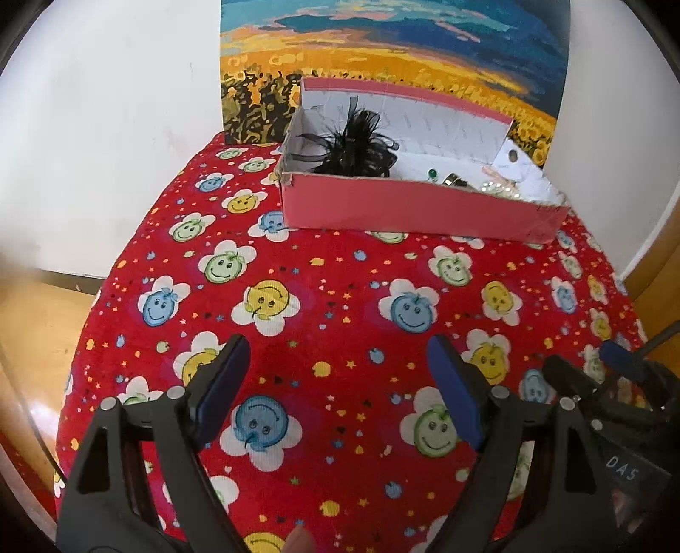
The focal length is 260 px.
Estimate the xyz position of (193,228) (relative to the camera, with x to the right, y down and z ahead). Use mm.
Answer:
(-117, -35, 191)

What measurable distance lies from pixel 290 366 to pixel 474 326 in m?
0.115

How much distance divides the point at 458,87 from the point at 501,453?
1.198 feet

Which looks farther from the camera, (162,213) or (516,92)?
(516,92)

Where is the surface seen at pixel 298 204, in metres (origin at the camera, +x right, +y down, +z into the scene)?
(-0.026, -0.046, 0.176)

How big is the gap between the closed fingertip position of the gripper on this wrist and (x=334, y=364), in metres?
0.014

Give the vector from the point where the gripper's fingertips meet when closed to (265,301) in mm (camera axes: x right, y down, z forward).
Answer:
(-42, -16, 22)

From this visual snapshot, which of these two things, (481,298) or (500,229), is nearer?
(481,298)

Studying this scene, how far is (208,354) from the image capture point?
0.128 metres

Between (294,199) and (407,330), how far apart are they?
0.370 feet

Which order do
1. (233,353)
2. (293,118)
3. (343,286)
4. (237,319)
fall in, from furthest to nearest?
1. (293,118)
2. (343,286)
3. (237,319)
4. (233,353)

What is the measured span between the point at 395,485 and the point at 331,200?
17.3 centimetres

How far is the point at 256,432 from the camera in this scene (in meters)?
0.104

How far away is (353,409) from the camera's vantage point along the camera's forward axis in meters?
0.115

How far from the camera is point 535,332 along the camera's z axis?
0.145 metres

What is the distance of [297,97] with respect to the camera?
269mm

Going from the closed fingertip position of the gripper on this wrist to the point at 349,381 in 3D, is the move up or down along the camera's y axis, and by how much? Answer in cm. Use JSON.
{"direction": "down", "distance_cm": 2.2}

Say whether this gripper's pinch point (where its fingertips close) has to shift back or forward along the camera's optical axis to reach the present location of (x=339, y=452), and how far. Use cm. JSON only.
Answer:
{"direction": "back", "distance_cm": 3.0}

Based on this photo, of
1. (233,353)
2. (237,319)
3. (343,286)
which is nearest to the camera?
(233,353)

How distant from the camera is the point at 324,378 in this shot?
12.6 cm

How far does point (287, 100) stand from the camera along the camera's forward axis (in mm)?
271

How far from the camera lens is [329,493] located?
8.7 centimetres

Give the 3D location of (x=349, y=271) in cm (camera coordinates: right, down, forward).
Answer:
(0.9, 0.0, 17.1)

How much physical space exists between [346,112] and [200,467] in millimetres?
324

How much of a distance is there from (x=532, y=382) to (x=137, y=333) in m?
0.255

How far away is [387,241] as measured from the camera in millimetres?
192

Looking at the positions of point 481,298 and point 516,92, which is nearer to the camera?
point 481,298
